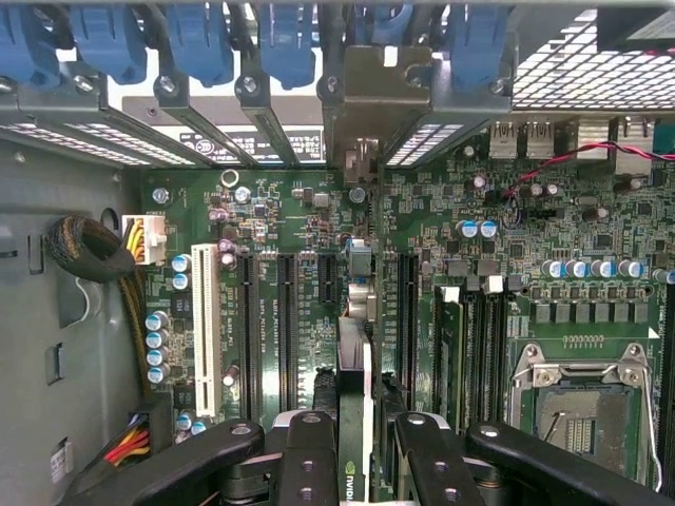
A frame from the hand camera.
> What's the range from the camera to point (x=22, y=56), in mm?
89 mm
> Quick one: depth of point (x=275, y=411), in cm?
22 cm
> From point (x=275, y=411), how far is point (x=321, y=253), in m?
0.09 m
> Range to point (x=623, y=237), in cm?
22 cm
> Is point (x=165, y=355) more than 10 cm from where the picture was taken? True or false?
true
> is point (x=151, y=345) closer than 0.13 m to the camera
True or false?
false
